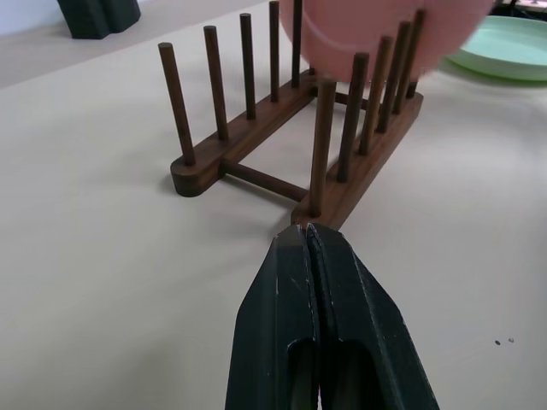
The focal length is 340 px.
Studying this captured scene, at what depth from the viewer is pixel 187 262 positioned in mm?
189

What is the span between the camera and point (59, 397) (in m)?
0.14

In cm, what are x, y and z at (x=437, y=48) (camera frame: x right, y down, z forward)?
(12.2, -11.7, 24.9)

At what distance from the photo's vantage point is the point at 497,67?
1.200ft

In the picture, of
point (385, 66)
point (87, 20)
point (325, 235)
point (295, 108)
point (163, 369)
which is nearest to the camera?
point (325, 235)

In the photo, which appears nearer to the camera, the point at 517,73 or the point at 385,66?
the point at 385,66

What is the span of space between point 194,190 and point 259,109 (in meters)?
0.10

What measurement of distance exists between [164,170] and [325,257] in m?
0.21

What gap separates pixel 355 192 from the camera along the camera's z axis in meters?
0.21

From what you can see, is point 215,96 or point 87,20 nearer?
point 215,96

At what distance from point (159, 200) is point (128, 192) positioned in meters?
0.02

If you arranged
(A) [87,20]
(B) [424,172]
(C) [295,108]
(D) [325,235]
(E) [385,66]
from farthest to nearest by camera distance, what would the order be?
1. (A) [87,20]
2. (C) [295,108]
3. (B) [424,172]
4. (E) [385,66]
5. (D) [325,235]

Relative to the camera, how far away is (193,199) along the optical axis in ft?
0.76

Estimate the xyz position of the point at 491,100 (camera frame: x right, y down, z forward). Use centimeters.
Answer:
(22.0, -10.6, 33.8)

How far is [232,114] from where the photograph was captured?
1.048 ft

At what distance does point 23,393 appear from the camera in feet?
0.45

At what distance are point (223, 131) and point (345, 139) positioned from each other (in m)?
0.10

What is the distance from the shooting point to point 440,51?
0.25m

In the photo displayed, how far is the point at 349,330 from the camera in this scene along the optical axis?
60 millimetres

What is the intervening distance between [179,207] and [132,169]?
6.0 cm

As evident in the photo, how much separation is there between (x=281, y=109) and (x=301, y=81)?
0.190ft

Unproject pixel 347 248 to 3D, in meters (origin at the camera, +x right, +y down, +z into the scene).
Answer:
(0.017, 0.010, 0.079)

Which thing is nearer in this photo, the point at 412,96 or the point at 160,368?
the point at 160,368
